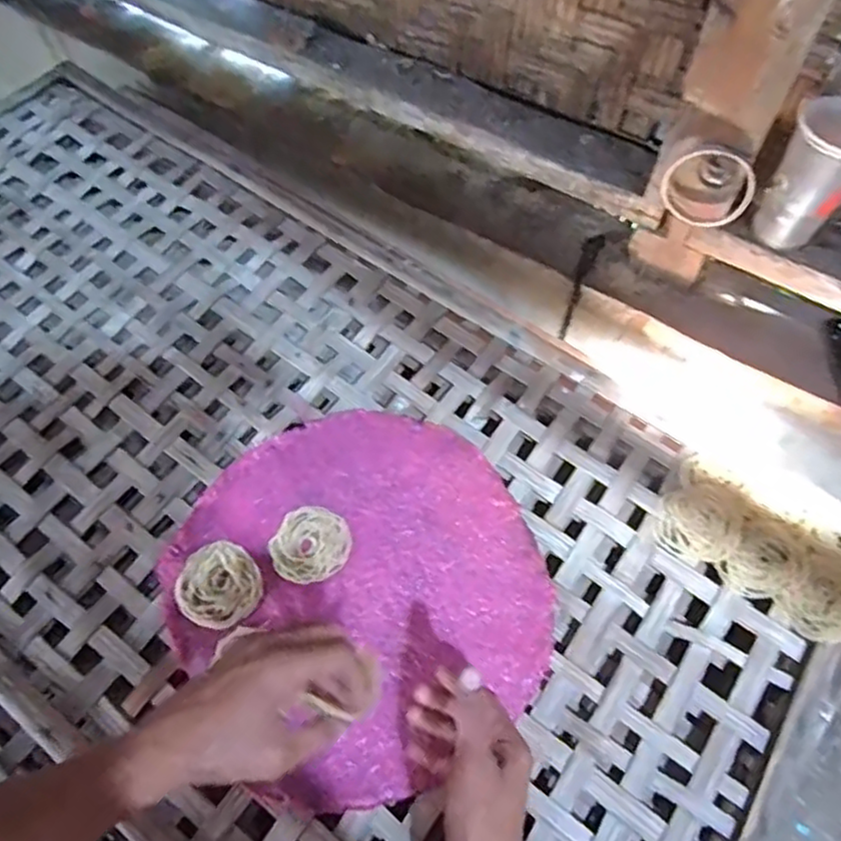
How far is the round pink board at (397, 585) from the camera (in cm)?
62.6
